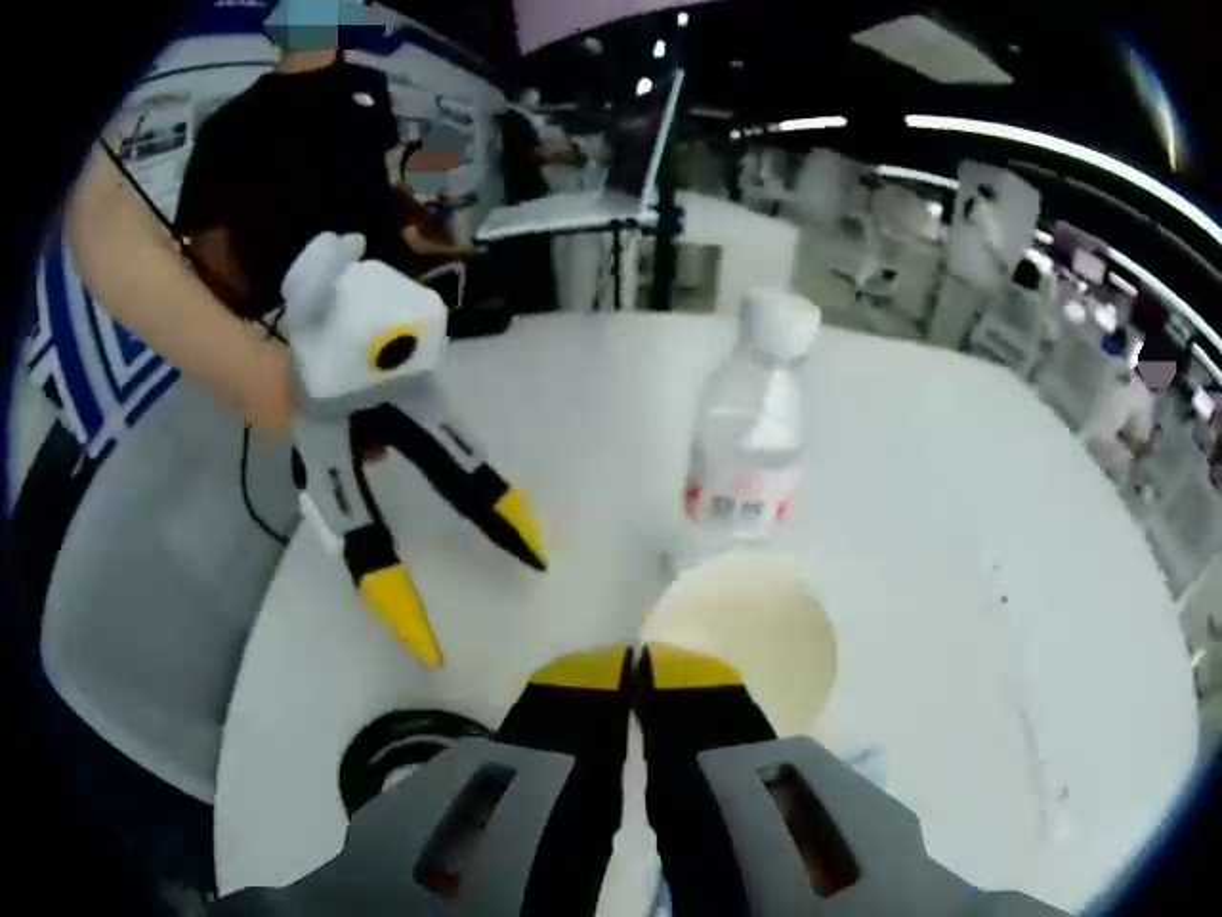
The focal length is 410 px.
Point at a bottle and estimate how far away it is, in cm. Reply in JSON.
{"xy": [739, 488], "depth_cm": 17.3}
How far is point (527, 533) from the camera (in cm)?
21.2
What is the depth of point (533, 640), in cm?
21.4
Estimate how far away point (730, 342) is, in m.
0.52
